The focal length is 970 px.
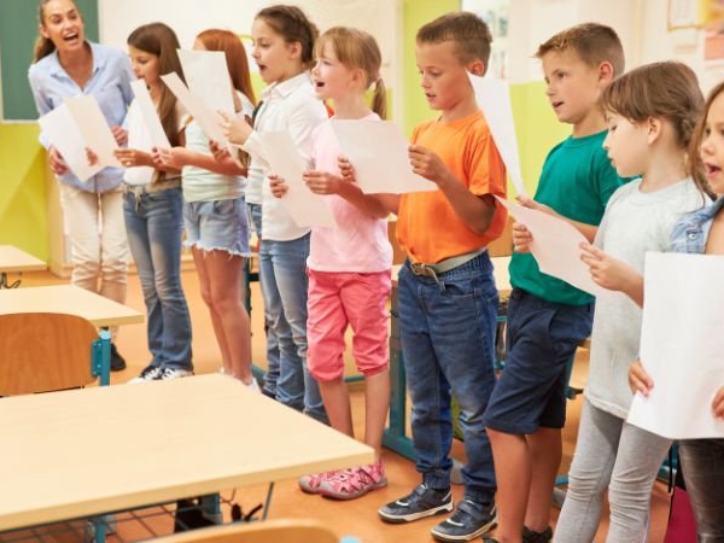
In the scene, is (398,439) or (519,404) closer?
(519,404)

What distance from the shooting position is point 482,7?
690cm

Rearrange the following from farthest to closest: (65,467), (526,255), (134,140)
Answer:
(134,140) → (526,255) → (65,467)

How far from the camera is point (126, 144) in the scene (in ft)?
13.2

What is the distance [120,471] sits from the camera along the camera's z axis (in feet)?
4.45

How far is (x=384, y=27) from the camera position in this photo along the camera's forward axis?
7957 millimetres

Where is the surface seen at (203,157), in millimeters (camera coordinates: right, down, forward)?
(-576, -414, 3517)

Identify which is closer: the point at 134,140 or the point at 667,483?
the point at 667,483

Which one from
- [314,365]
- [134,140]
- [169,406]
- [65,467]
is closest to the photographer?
[65,467]

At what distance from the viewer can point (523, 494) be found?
2.36 m

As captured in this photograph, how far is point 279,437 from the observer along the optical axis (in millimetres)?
1517

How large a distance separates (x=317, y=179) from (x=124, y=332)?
2991mm

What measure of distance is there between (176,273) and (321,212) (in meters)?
1.48

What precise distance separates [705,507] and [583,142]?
0.82 metres

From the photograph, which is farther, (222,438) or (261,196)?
(261,196)

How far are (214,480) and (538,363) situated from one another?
1.08m

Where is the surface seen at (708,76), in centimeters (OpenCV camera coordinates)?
(172, -97, 492)

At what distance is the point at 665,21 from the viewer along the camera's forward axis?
5.19 m

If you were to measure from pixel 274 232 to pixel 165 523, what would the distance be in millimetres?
982

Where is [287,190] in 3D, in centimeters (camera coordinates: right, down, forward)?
(-21, -23, 277)

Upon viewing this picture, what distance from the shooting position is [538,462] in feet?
8.14

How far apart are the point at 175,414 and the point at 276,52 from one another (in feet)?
5.99

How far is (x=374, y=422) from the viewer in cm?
292
